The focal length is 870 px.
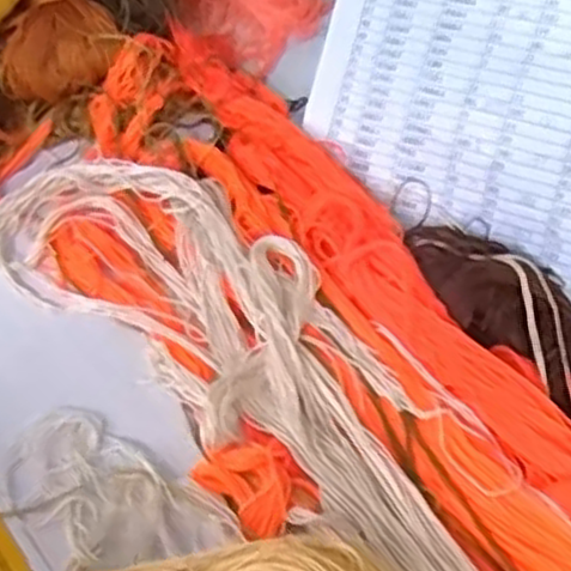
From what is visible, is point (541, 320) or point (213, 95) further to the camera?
point (213, 95)

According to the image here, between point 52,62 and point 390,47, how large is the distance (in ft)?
0.64

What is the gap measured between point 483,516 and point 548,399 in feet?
0.22

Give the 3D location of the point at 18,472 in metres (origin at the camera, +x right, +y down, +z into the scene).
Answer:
(-0.124, 0.087, 0.403)

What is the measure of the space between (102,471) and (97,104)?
0.22 meters

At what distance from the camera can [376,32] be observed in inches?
19.78

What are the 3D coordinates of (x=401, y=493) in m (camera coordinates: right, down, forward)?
(0.052, 0.093, 0.395)

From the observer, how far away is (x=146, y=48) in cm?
50.1

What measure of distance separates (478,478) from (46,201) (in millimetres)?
272

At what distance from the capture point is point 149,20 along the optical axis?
1.695 ft

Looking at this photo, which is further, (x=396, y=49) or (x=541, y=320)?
(x=396, y=49)

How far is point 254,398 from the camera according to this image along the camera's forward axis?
42.3cm

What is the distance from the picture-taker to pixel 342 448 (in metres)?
0.41

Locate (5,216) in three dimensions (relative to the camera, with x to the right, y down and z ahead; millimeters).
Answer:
(-156, -39, 480)

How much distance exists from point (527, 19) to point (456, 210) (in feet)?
0.35

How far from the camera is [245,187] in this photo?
48.5 cm

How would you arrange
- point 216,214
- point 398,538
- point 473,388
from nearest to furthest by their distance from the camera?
1. point 398,538
2. point 473,388
3. point 216,214

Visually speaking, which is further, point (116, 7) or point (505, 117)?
point (116, 7)

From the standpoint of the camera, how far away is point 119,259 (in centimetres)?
46.9

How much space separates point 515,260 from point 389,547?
0.16 m

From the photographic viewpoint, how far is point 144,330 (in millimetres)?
447

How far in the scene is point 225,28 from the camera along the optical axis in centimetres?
59.9

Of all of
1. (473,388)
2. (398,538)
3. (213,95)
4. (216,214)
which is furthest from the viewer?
(213,95)
